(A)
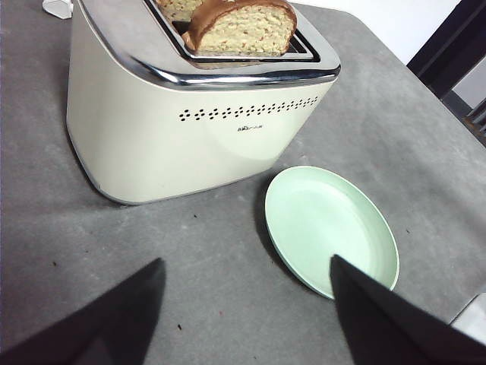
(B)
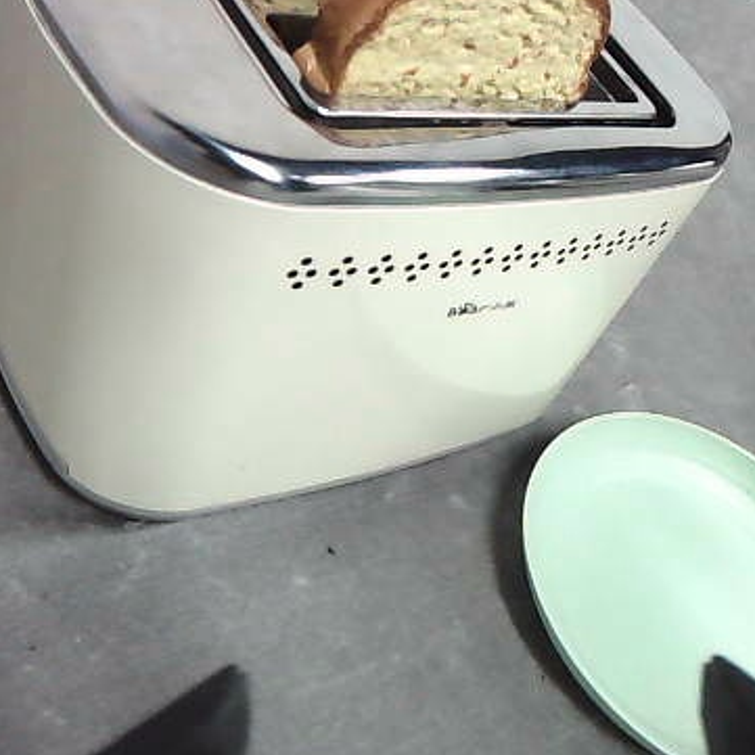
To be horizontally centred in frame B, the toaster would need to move right.
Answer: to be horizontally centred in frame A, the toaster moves right.
